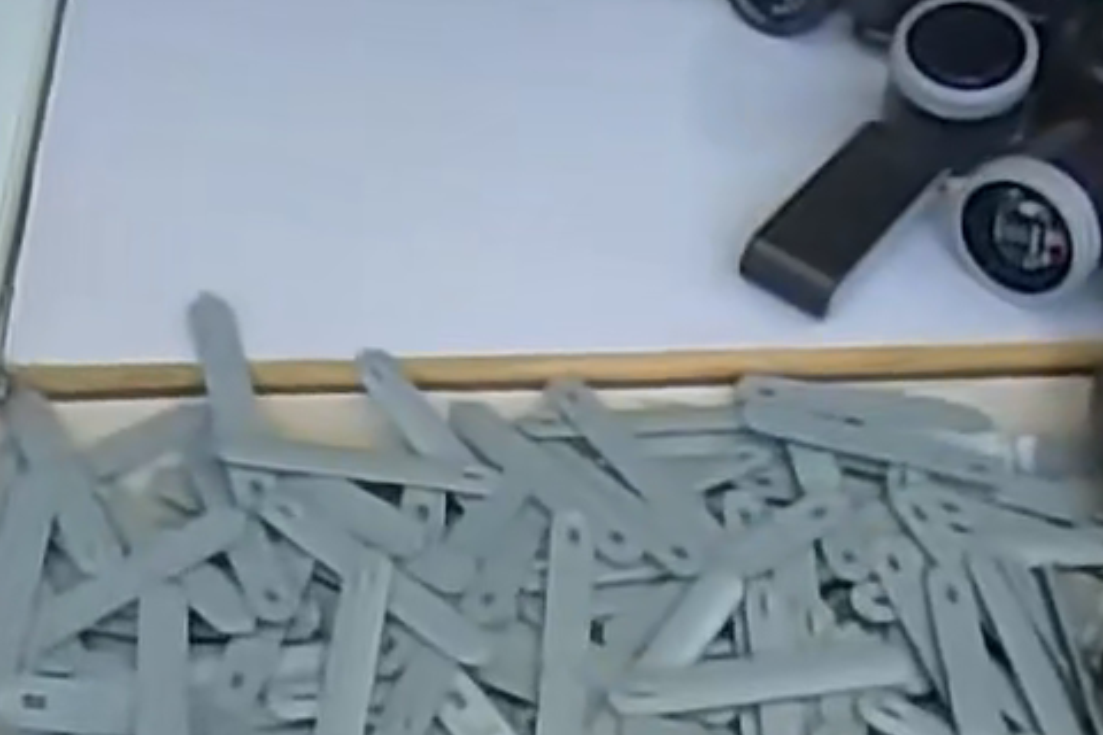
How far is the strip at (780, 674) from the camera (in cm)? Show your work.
Opposite edges: (608, 697), (911, 657)
Physical span ~ 9.6 cm
Span in the image = sqrt((911 - 608)**2 + (697 - 657)**2) = 306 px
Focal length ~ 1540 px
Distance = focal length * physical span / span in the image = 1540 * 9.6 / 306 = 48.3 cm
